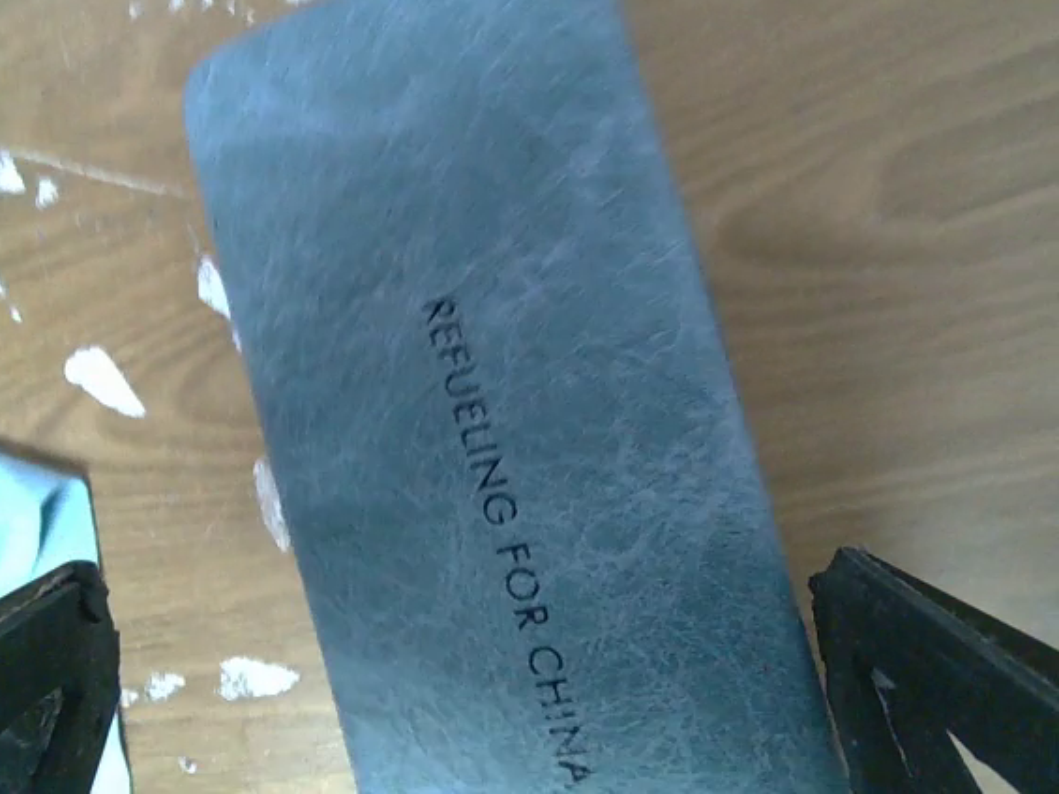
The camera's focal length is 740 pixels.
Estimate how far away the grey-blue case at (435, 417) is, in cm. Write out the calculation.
True size ≈ 6.3 cm
Edge pixels: (272, 462), (717, 342)
Size in pixels = √((717 - 272)² + (462 - 342)²) = 461 px
Distance from the camera = focal length × true size / size in pixels = 740 × 6.3 / 461 = 10.1 cm
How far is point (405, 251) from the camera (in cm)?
9.9
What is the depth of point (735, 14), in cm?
11.9
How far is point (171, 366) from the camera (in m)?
0.152
